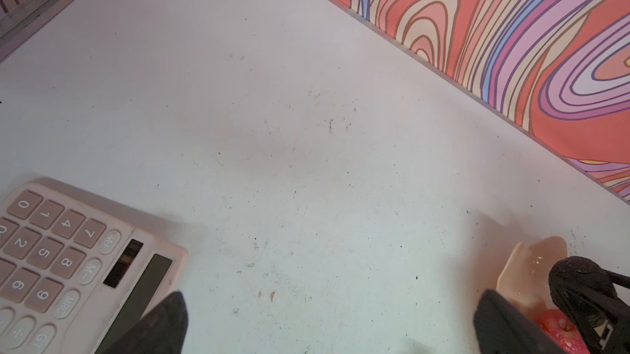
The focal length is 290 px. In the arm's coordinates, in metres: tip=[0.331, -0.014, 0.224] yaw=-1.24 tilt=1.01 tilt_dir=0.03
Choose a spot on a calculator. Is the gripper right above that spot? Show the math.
Calculator: at (53, 278)
Spot straight below the gripper: (223, 308)
Gap right in the image: about -0.125 m
Gap up in the image: about 0.020 m
Image right, in the arm's axes = (cos(yaw), sin(yaw)) = (cos(-1.24), sin(-1.24)) = (0.325, -0.946)
Image up, in the arm's axes = (-sin(yaw), cos(yaw)) = (0.946, 0.325)
Move = gap right * image right + gap up * image up = -0.125 * (0.325, -0.946) + 0.020 * (0.946, 0.325) = (-0.022, 0.125) m
New position = tip + move = (0.331, -0.014) + (-0.022, 0.125) = (0.309, 0.111) m
Length of the move = sqrt((-0.022)^2 + 0.125^2) = 0.127 m
Lined up (within 0.02 m)? 0.127 >= 0.02, so no
